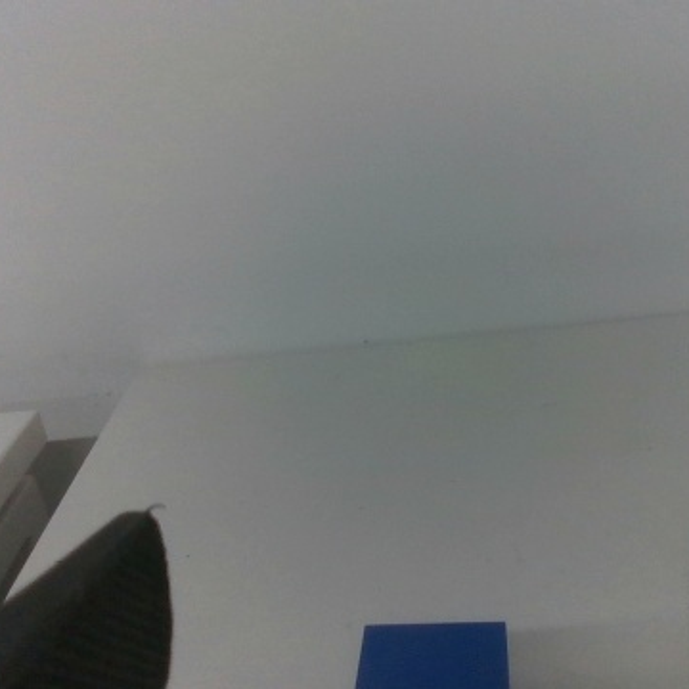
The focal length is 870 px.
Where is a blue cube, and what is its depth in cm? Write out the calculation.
Position in the image: (418, 657)
Opposite edges: (360, 655), (506, 655)
Apparent size = 506 - 360 = 146 px
True size ≈ 4.9 cm
Depth = focal length × true size / apparent size = 870 × 4.9 / 146 = 29.2 cm
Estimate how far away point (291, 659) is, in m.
0.373
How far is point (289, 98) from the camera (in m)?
0.568
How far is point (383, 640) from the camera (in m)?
0.298
